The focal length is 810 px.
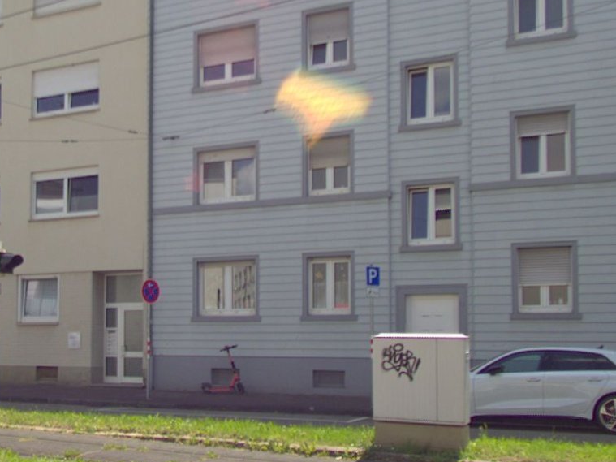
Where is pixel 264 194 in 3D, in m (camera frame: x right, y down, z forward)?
(-1.16, -0.91, 21.08)

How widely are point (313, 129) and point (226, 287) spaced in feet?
14.8

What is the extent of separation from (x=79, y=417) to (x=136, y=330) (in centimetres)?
1122

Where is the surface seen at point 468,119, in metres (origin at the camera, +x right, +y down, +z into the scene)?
(3.57, -2.44, 20.09)

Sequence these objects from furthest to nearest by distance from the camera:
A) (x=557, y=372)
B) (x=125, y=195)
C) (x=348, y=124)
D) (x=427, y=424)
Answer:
(x=125, y=195) > (x=348, y=124) > (x=557, y=372) > (x=427, y=424)

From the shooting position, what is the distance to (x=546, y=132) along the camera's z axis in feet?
64.8

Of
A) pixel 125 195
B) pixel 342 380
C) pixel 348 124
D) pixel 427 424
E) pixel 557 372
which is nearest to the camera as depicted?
pixel 427 424

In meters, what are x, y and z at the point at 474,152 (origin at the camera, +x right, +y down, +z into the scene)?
(3.66, -1.70, 19.87)

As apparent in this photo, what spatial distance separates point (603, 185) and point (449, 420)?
10117 mm

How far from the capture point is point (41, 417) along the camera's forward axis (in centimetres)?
1116

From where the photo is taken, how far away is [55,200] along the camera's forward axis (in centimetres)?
2298

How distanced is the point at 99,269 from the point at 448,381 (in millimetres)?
14455

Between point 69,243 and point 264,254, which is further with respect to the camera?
point 69,243

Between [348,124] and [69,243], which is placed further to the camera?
[69,243]

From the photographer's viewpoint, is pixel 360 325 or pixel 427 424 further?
pixel 360 325

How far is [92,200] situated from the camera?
73.7 ft

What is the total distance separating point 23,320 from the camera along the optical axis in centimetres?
2275

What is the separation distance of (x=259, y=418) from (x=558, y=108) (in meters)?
11.8

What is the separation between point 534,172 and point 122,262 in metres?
10.9

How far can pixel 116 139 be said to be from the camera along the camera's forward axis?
22.5m

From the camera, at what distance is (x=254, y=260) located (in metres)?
21.1

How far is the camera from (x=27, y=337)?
74.4ft

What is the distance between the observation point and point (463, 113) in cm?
2012
